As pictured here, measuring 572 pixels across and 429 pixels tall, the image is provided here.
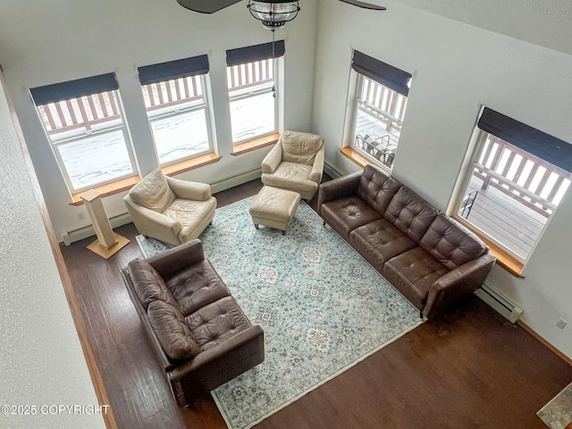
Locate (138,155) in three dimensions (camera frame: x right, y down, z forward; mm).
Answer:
(-1931, -769, 5457)

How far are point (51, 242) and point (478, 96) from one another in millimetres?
3913

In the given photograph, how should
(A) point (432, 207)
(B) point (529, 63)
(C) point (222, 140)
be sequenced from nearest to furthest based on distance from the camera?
(B) point (529, 63)
(A) point (432, 207)
(C) point (222, 140)

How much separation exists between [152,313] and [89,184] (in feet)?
8.55

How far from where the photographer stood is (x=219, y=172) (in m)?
6.25

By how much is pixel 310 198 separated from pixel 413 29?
8.46ft

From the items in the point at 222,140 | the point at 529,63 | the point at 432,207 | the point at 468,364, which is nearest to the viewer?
the point at 529,63

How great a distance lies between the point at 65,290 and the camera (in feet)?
6.94

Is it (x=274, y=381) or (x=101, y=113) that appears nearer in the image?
(x=274, y=381)

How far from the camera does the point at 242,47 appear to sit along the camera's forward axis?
5.42 metres

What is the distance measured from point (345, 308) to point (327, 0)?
3.95 metres

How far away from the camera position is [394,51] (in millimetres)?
4836

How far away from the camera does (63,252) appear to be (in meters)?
5.35

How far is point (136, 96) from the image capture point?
503cm

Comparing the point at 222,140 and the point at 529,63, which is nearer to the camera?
the point at 529,63

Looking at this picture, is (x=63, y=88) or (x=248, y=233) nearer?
(x=63, y=88)

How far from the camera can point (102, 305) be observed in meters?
4.72

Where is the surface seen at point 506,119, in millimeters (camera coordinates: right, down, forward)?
(2076, -897, 3916)

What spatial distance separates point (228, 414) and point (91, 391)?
2.51 metres

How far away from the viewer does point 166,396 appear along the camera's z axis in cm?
392

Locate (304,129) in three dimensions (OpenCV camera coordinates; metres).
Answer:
(0.30, -1.38, 6.73)

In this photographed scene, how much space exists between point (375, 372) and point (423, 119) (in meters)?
2.85

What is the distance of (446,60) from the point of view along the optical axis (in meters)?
4.30
